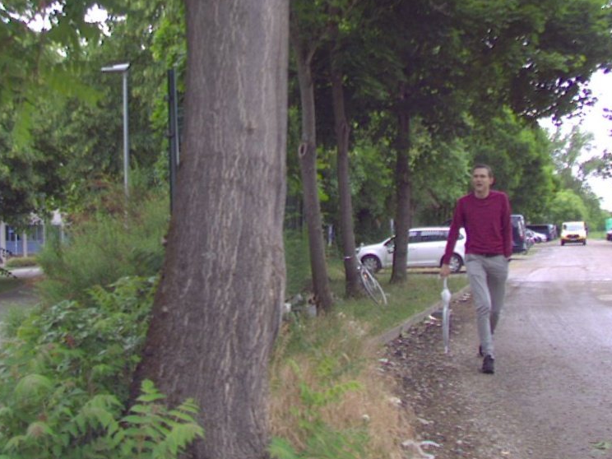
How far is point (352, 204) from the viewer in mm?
31423

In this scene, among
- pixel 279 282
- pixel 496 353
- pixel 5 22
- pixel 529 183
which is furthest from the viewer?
pixel 529 183

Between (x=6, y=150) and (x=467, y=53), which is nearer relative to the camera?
(x=467, y=53)

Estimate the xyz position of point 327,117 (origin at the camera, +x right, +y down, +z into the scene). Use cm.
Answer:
(36, -202, 1543)

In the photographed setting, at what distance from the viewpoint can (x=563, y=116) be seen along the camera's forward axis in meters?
20.0

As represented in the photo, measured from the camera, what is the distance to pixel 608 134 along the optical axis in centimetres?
6905

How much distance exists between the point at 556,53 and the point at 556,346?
28.9ft

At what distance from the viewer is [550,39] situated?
57.2 feet

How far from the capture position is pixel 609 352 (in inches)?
374

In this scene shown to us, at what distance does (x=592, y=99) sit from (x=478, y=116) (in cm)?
330

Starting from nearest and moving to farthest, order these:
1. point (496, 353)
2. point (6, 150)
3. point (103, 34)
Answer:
1. point (103, 34)
2. point (496, 353)
3. point (6, 150)

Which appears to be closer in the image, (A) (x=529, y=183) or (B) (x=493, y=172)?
(B) (x=493, y=172)

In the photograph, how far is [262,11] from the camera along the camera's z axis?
136 inches

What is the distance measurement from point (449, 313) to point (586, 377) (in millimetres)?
1390

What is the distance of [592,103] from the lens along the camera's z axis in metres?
19.1

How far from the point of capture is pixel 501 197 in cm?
865

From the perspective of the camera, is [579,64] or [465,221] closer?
[465,221]

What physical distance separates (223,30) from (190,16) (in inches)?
9.6

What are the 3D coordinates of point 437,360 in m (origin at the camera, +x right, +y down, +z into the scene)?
(1.30, 1.31, 8.71)

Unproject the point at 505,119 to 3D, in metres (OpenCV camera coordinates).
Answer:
(4.80, -2.62, 21.20)

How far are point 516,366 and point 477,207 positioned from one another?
5.16ft

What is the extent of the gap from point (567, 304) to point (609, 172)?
193 feet

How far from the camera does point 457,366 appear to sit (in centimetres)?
842
